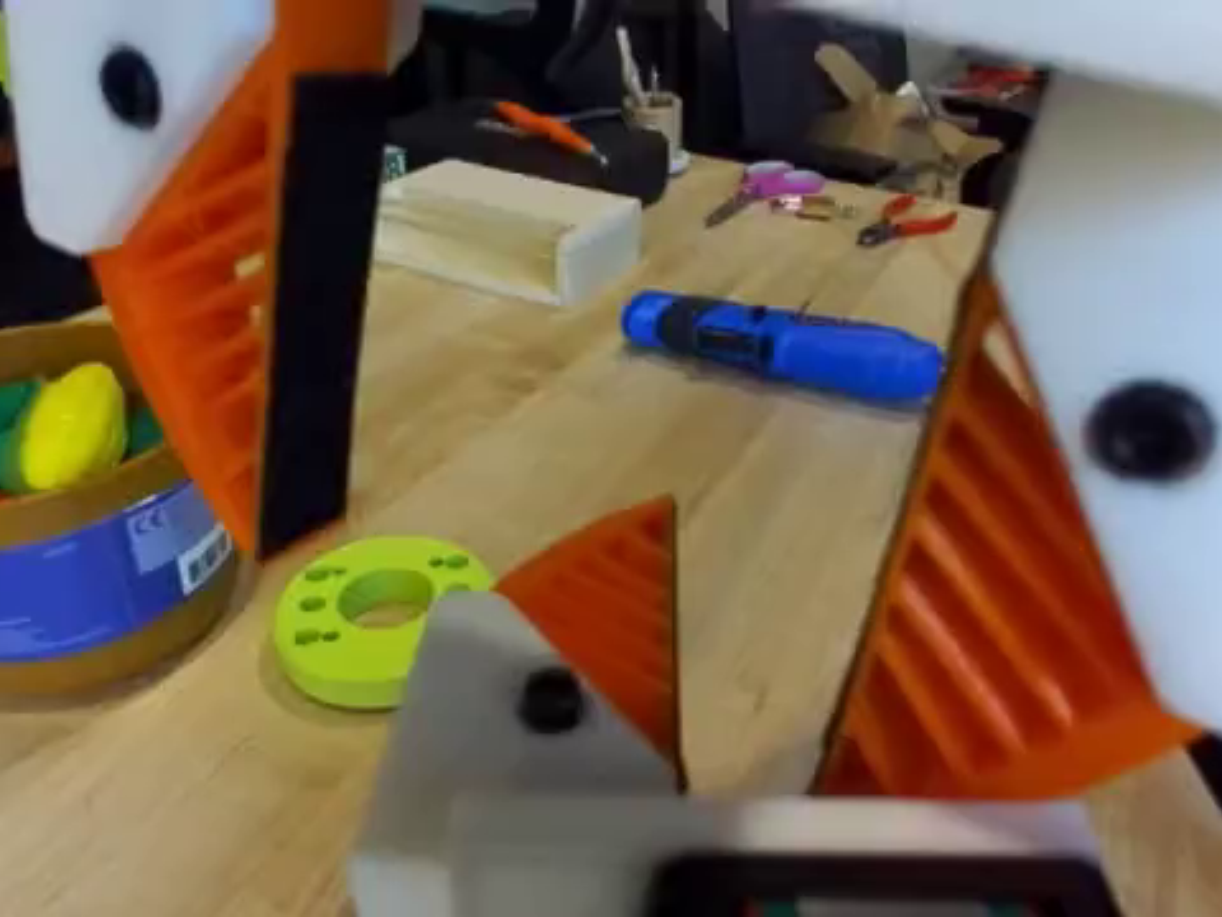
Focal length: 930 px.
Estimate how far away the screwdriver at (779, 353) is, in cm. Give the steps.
Physical size ≈ 4.8 cm
Opposite edges: (774, 384), (788, 309)
Size in the image = √((788 - 774)² + (384 - 309)²) = 76 px
Distance from the camera = focal length × physical size / size in the image = 930 × 4.8 / 76 = 58.7 cm
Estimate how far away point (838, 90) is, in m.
1.54
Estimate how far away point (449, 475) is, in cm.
49.0
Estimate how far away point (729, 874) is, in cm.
8.5
